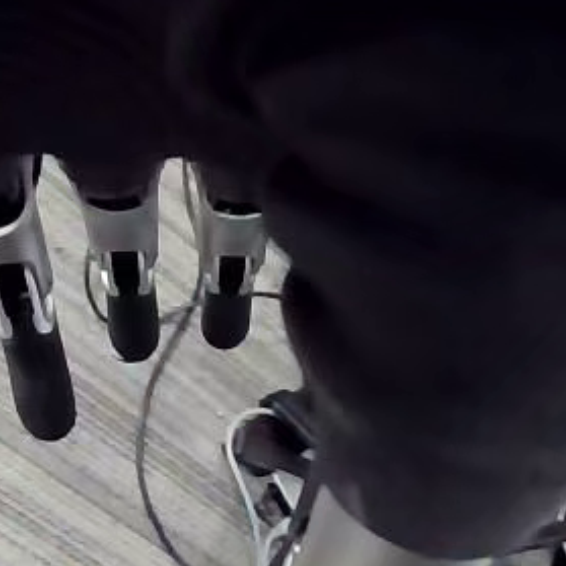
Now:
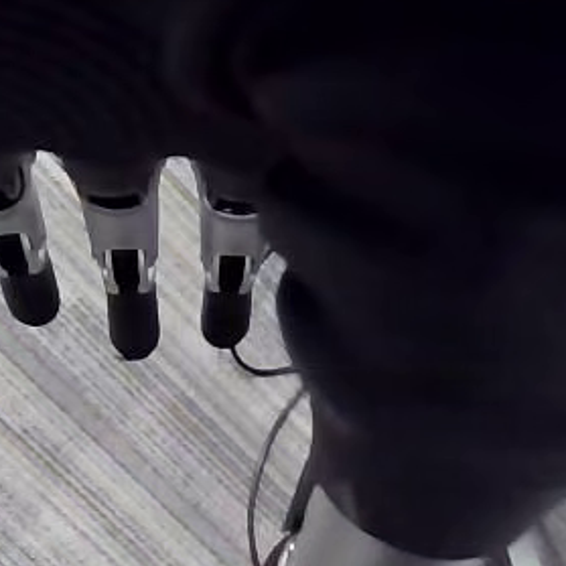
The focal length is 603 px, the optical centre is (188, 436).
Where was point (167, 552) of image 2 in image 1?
[61, 519]
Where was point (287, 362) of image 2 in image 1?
hidden
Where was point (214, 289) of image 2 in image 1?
on the gripper
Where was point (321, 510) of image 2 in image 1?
on the gripper
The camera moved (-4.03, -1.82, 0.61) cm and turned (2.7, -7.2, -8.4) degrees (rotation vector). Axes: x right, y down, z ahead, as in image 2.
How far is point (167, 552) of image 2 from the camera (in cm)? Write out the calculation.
Same point in image 1: (61, 519)
Lens distortion: small
Without the rotation = (61, 519) rotated by (-2.7, 7.2, 8.4) degrees = (125, 532)
Parallax in x = 125 - 167 = -42 px
Pixels from centre = 125 - 188 = -63 px
Depth = (focal length · move right - pixels from centre · move ahead) / parallax = (603 · (-4.03) - (-63) · 0.61) / (-42) = (-2430.09 - (-38.43)) / (-42) = -2391.66 / (-42) = 56.9 cm
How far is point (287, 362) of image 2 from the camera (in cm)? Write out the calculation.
Same point in image 1: hidden, so can't triangulate
Estimated depth ≈ 66.3 cm
